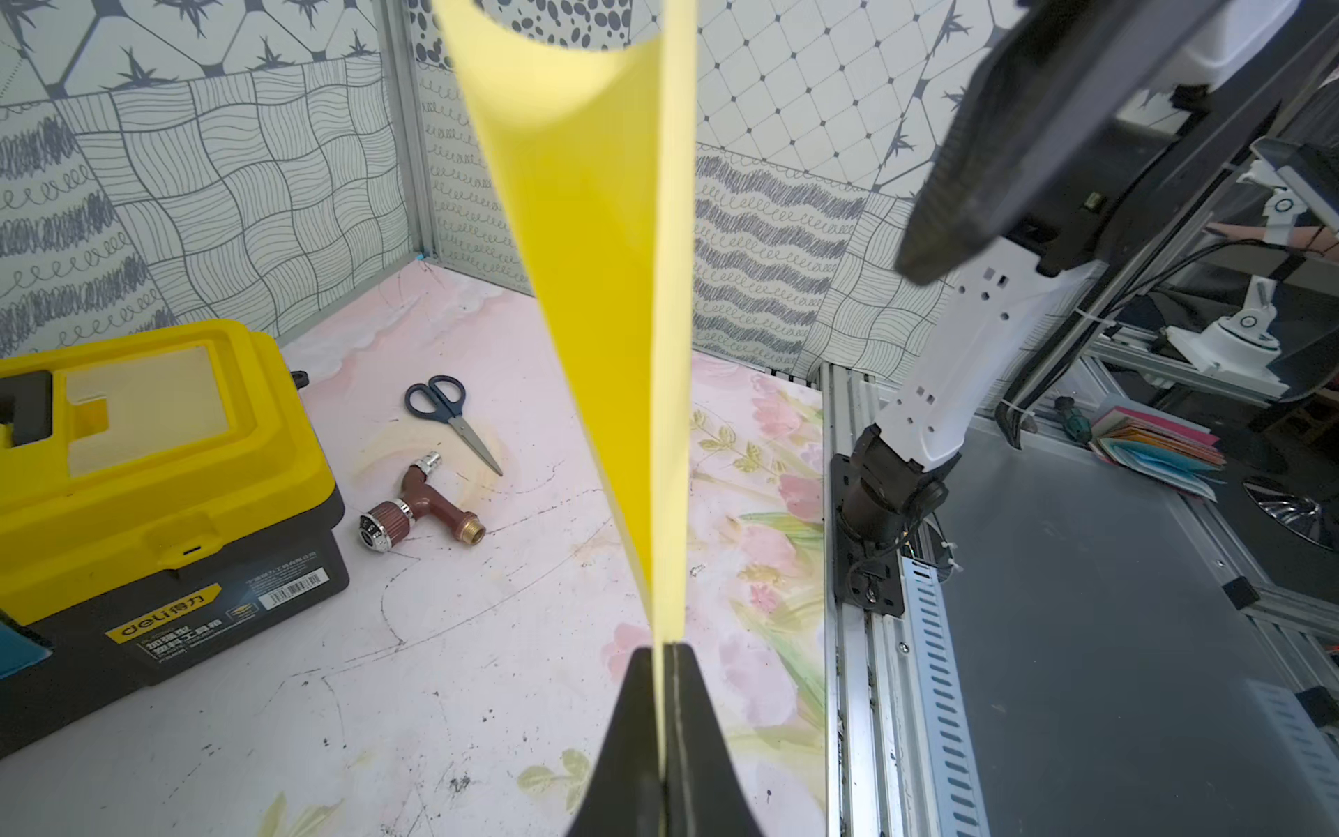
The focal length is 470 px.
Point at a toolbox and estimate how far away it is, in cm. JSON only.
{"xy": [174, 507], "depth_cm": 27.1}
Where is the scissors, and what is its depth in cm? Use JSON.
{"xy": [448, 408], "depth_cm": 56.9}
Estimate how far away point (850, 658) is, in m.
0.45
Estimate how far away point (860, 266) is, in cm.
69.8
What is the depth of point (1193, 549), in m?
0.63
